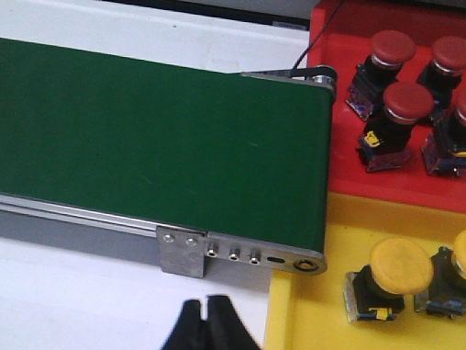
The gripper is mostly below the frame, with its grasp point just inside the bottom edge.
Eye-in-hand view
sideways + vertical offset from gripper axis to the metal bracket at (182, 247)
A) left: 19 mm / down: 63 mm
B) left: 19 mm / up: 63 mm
A
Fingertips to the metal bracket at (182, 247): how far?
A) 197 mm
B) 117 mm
A
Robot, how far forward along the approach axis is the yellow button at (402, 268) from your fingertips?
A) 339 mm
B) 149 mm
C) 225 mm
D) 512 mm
B
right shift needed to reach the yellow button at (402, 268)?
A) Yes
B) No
A
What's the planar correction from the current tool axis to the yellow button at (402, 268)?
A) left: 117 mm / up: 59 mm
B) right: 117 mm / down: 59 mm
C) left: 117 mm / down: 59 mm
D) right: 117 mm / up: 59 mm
B
